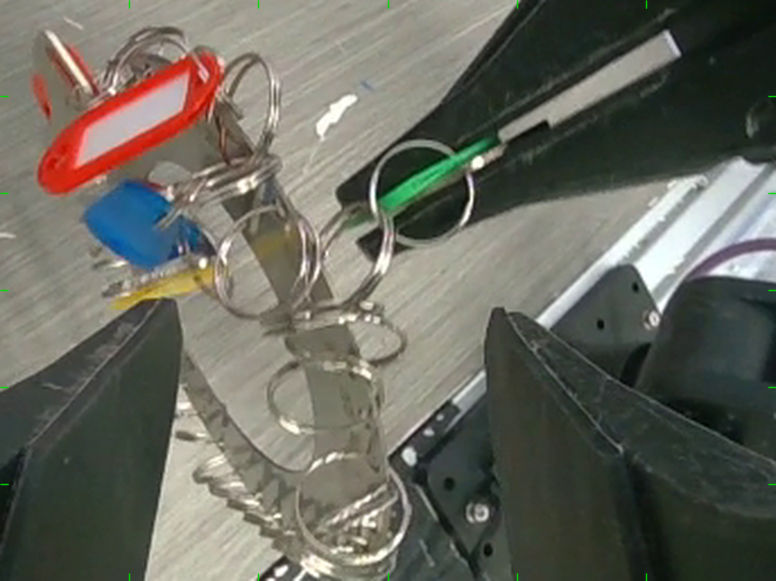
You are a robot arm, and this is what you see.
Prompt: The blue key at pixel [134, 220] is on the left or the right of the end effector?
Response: Confirmed: left.

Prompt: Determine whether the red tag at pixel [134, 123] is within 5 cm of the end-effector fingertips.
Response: no

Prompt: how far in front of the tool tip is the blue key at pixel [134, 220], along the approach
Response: About 3.9 cm along the axis.

